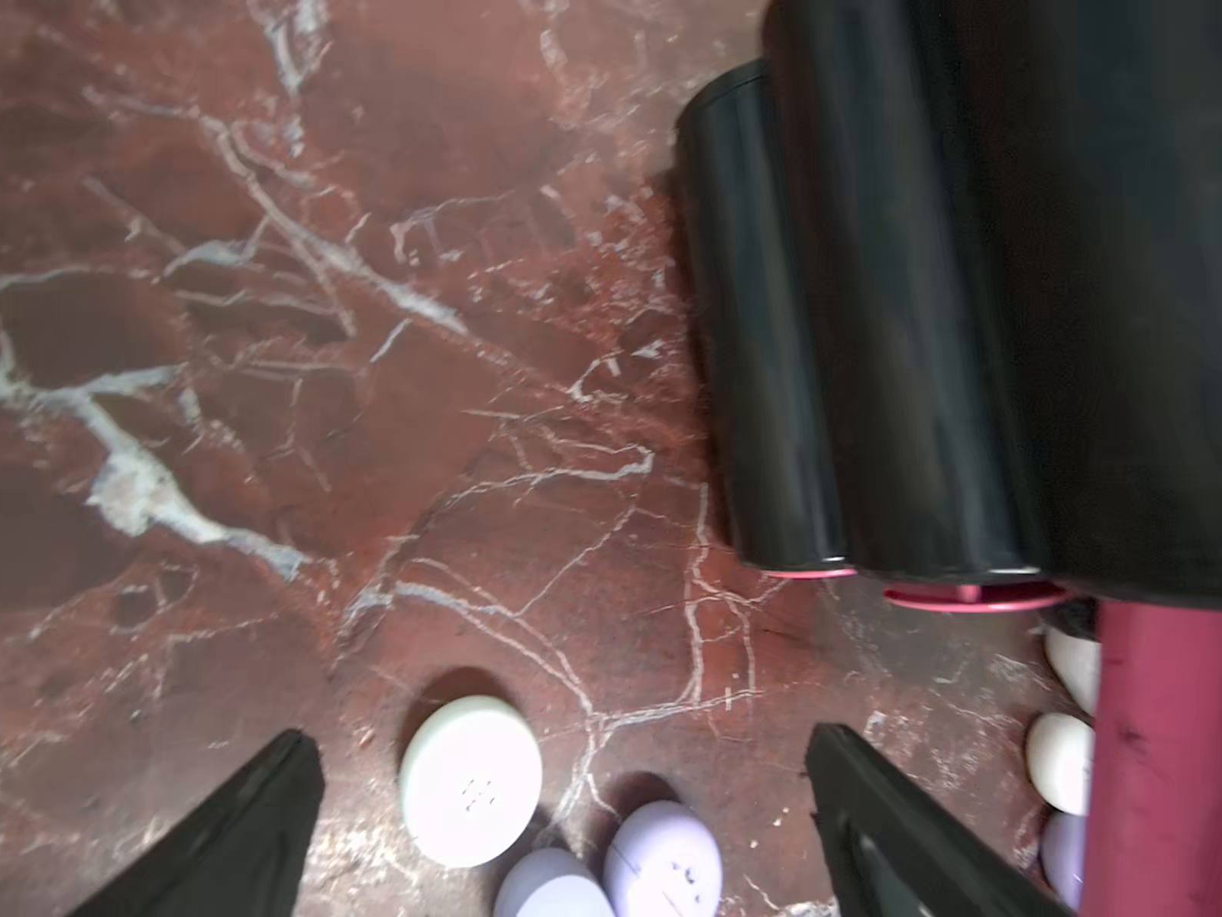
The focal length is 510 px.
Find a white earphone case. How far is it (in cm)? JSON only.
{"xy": [470, 781], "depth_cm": 17.5}
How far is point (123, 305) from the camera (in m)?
0.171
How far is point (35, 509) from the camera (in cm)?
15.6
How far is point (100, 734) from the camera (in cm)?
15.6
